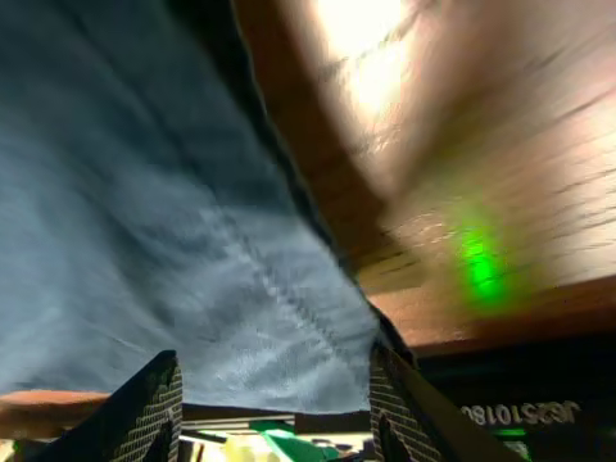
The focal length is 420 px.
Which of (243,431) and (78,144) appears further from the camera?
(243,431)

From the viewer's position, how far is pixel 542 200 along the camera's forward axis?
0.086m

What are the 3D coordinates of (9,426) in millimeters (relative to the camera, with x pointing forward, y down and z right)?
(478, 240, -365)

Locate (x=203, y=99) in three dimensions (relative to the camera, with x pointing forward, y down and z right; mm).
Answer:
(66, -21, -17)

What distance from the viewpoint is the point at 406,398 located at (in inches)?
2.84

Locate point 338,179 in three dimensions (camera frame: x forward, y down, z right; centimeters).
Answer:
(8.3, -1.0, 0.6)

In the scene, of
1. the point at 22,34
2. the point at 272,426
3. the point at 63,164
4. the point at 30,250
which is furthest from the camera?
the point at 272,426

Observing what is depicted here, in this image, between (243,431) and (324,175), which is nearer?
(324,175)

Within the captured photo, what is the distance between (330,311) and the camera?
11.8cm

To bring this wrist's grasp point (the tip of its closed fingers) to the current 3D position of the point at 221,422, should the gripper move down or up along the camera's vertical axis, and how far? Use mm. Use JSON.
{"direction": "down", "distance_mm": 83}

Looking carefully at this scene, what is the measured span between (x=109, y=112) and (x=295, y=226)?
0.142 ft

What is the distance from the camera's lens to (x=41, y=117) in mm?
70

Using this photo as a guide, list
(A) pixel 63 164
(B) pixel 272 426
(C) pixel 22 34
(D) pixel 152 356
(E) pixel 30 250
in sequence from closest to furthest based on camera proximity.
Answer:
1. (C) pixel 22 34
2. (A) pixel 63 164
3. (E) pixel 30 250
4. (D) pixel 152 356
5. (B) pixel 272 426

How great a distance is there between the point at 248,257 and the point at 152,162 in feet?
0.109

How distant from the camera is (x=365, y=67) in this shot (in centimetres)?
6.2

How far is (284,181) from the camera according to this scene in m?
0.081

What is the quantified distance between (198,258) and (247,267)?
0.48 inches

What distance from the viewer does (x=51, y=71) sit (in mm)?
62

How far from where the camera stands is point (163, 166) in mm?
78

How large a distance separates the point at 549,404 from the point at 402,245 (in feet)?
0.278

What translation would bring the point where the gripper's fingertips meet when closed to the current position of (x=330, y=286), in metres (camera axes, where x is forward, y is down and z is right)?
(0.014, -0.020, 0.014)

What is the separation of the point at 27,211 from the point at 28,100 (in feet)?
0.123

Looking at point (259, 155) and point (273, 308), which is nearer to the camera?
point (259, 155)

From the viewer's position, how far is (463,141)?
74mm

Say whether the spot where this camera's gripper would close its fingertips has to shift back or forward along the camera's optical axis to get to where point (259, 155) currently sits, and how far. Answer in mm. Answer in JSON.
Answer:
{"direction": "back", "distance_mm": 19}

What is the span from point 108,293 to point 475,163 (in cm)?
10.7

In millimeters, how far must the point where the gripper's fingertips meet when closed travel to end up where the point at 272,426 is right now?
151
